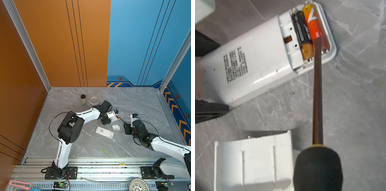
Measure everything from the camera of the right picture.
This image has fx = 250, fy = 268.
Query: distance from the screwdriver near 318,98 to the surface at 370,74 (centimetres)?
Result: 6.1 centimeters
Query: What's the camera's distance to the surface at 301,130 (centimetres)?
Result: 19.0 centimeters
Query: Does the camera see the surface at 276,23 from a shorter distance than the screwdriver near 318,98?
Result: No
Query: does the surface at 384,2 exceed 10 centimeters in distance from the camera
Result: Yes
